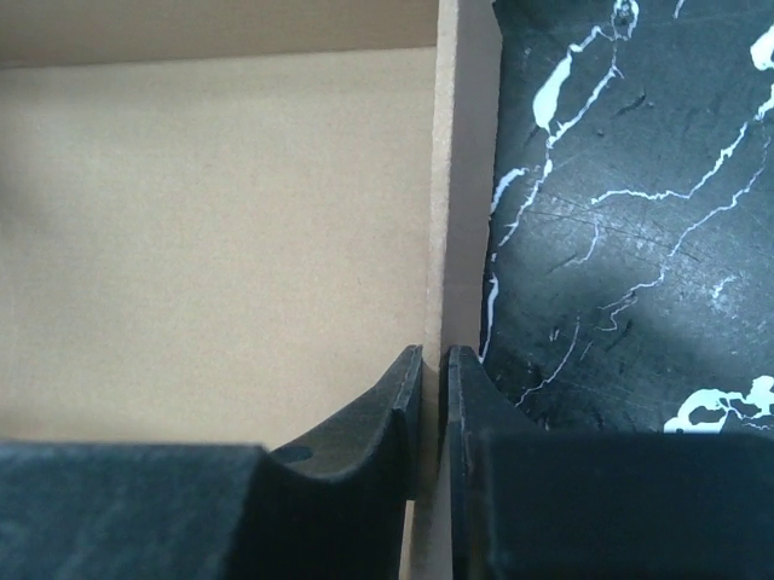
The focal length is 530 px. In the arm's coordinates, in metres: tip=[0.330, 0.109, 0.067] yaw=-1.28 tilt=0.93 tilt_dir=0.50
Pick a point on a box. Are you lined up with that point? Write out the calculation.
Box: at (221, 154)
Where the gripper would land if lowered straight down: (435, 357)
Offset right in the image ~ -0.106 m
Offset up in the image ~ 0.079 m
Image right, in the arm's axes = (cos(yaw), sin(yaw)) = (cos(-1.28), sin(-1.28)) = (0.287, -0.958)
Image up, in the arm's axes = (-sin(yaw), cos(yaw)) = (0.958, 0.287)
Move = offset right * image right + offset up * image up = -0.106 * (0.287, -0.958) + 0.079 * (0.958, 0.287) = (0.045, 0.124) m
Goal = tip + move = (0.330, 0.109) + (0.045, 0.124) = (0.375, 0.233) m
Distance to move = sqrt(0.045**2 + 0.124**2) = 0.132 m
Lined up (within 0.02 m)? 0.132 >= 0.02, so no
